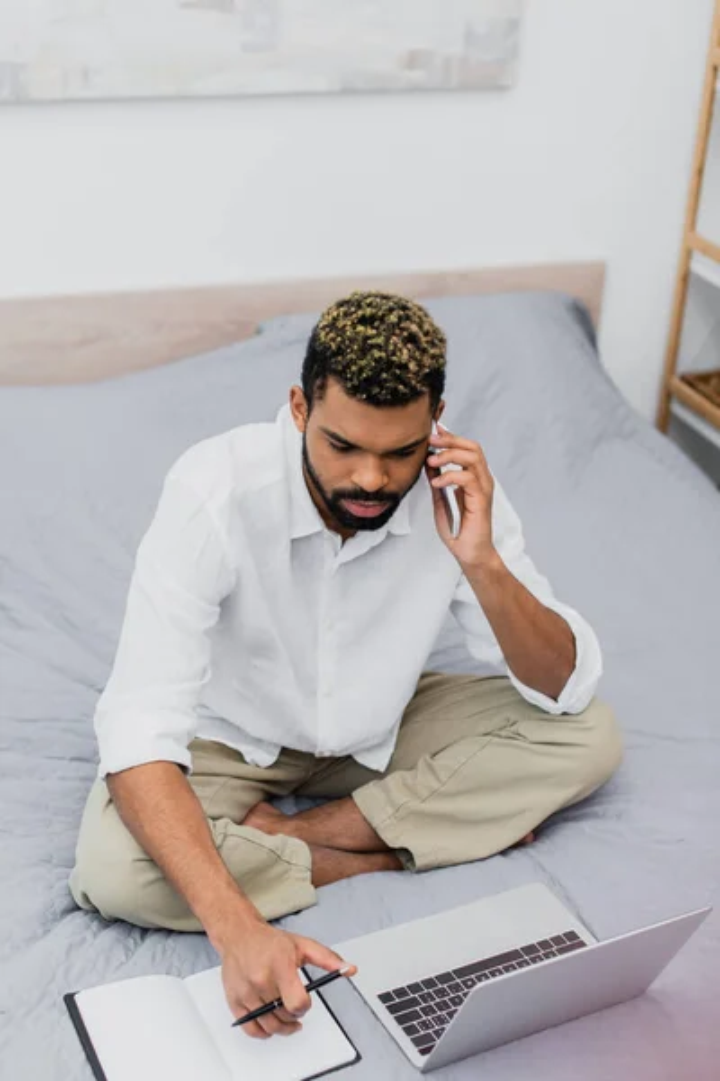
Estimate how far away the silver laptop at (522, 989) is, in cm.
128.0
